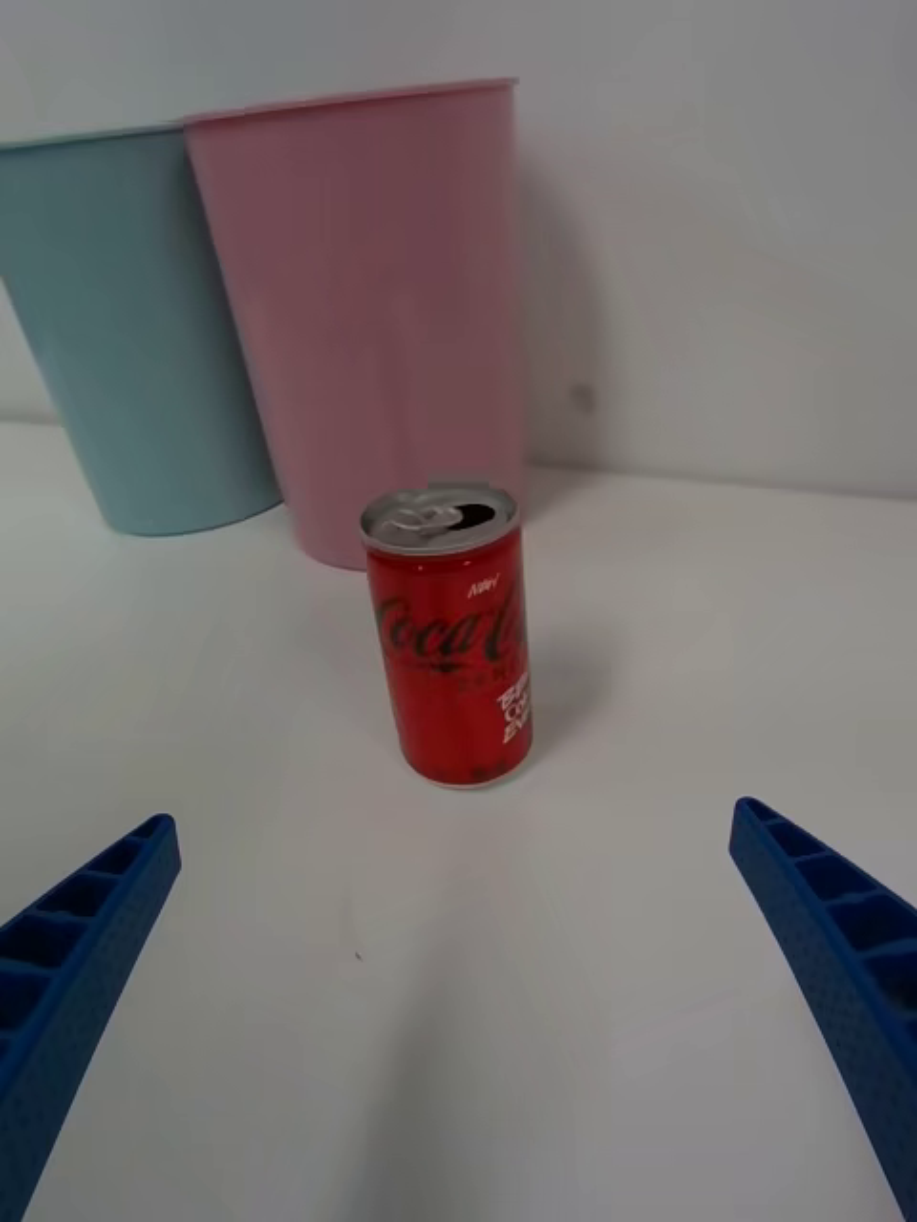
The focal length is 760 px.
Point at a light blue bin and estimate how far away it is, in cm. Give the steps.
Pixel: (134, 327)
Edge pixels: (74, 138), (179, 533)
Span in the image = √((179 - 74)² + (533 - 138)²) = 409 px
Real span ≈ 21.9 cm
Distance from the camera = focal length · real span / span in the image = 760 · 21.9 / 409 = 40.7 cm
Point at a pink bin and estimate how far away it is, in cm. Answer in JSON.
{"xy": [365, 316], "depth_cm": 34.7}
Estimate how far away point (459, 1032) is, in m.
0.20
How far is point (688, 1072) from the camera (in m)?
0.19
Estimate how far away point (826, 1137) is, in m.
0.17
